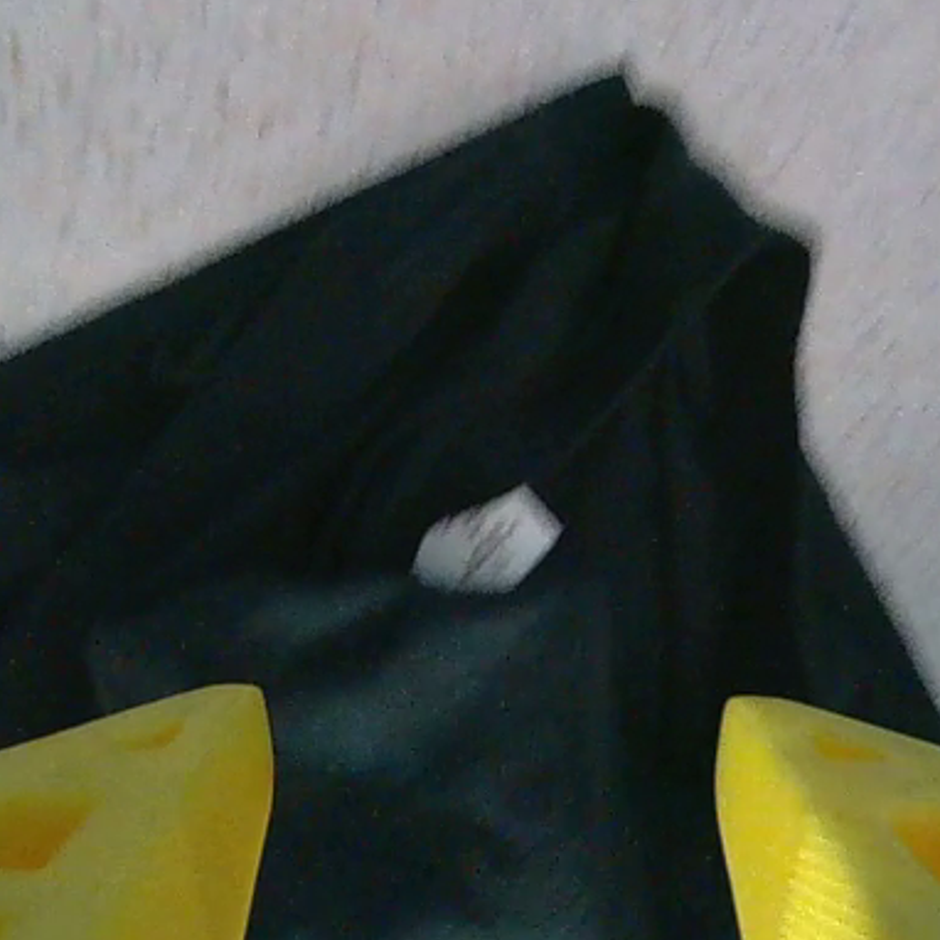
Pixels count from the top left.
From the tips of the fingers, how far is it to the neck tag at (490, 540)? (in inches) 5.9 inches
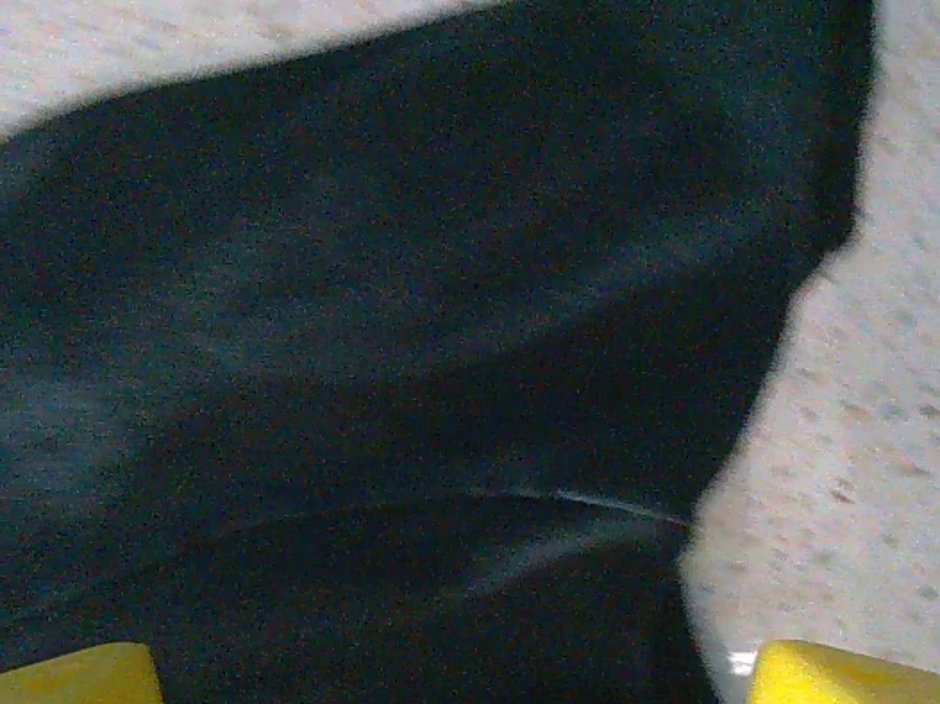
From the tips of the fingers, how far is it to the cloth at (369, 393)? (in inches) 2.7 inches
